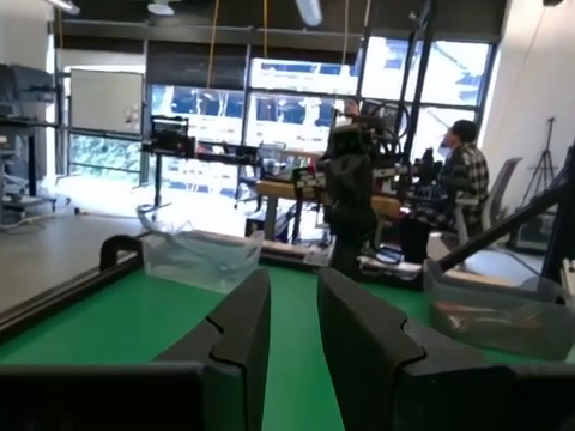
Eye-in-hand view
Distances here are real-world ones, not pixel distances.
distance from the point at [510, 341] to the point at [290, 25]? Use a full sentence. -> As the crow flies, the point at [510, 341] to the point at [290, 25] is 4.44m.
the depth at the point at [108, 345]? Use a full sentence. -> The camera sees the point at [108, 345] at a depth of 0.44m.
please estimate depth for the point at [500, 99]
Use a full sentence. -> In camera coordinates, the point at [500, 99] has a depth of 4.25m.
